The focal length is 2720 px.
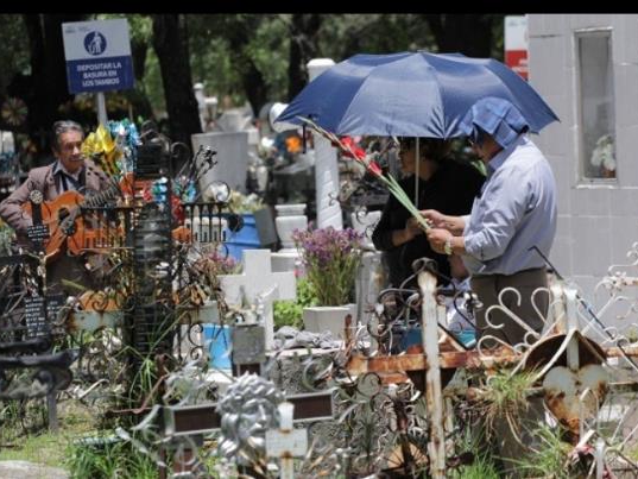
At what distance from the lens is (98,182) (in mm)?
17879

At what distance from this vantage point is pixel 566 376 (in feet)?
34.2

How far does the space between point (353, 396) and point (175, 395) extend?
0.98 metres

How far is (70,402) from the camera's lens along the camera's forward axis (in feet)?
44.8

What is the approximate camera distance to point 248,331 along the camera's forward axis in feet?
31.5

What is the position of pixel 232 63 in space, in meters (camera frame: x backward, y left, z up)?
(-68.22, 2.18, 4.41)

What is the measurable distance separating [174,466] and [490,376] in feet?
5.10

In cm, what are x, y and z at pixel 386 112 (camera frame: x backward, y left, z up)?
(-1504, -37, 70)

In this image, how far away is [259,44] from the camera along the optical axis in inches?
2787

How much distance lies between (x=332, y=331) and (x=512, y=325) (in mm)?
5438

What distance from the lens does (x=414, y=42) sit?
65.6m

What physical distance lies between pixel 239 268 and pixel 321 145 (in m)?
3.23

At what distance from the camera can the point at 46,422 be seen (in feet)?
44.1

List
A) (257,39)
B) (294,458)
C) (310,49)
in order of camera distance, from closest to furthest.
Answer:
1. (294,458)
2. (310,49)
3. (257,39)

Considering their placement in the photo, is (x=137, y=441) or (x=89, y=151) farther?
(x=89, y=151)

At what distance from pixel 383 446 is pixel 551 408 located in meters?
0.90

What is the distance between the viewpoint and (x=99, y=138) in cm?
1714

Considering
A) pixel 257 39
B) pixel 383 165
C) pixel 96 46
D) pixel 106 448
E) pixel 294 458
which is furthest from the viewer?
pixel 257 39

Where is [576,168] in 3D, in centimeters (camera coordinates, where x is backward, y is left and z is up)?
(-2252, -213, 59)

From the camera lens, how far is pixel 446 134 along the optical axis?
1450 cm

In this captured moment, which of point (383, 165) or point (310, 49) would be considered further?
point (310, 49)

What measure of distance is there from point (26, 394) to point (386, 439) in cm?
248

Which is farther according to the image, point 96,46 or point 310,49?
point 310,49
